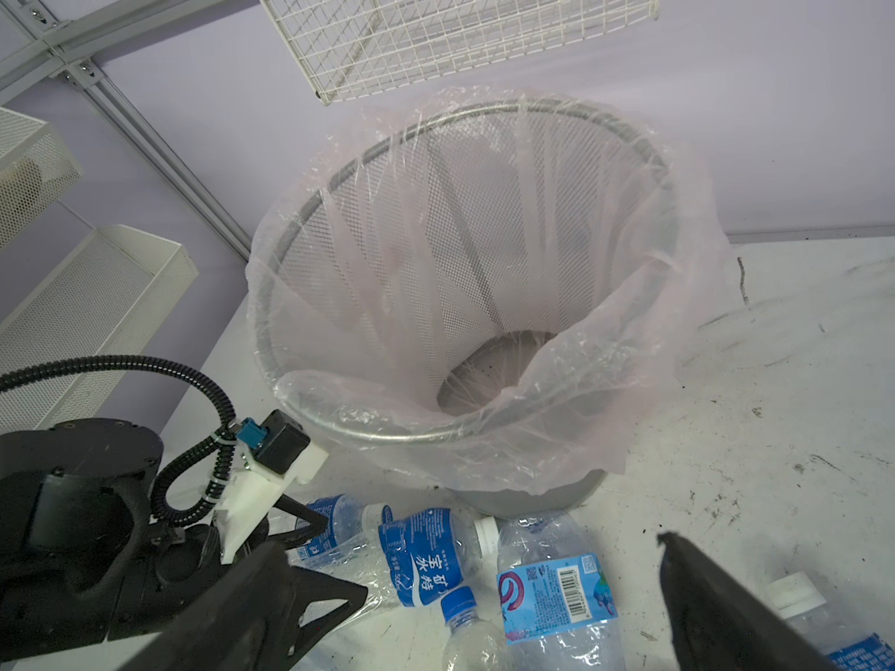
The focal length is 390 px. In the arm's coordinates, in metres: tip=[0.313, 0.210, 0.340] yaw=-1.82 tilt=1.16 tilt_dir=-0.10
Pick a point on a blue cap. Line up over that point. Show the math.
Blue cap: pixel (457, 601)
Spot straight below the gripper: (580, 630)
Error right in the image ≈ -0.102 m
Error up in the image ≈ 0.021 m
Image right, in the arm's axes = (cos(yaw), sin(yaw)) = (cos(-1.82), sin(-1.82)) = (-0.247, -0.969)
Image up, in the arm's axes = (-sin(yaw), cos(yaw)) = (0.969, -0.247)
Move = error right × image right + error up × image up = -0.102 × (-0.247, -0.969) + 0.021 × (0.969, -0.247) = (0.046, 0.094) m
Target = tip + move = (0.313, 0.210) + (0.046, 0.094) = (0.359, 0.304) m
Length of the move = √(0.046² + 0.094²) = 0.105 m
Lined up already (within 0.02 m)? 0.105 ≥ 0.02, so no
